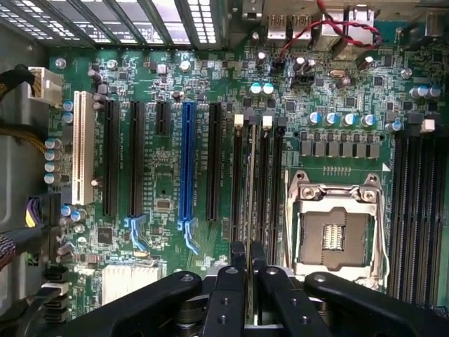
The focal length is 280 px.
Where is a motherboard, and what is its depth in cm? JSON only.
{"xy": [184, 154], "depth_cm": 21.0}
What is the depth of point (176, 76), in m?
0.22
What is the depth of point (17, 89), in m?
0.20
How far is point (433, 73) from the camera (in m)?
0.21
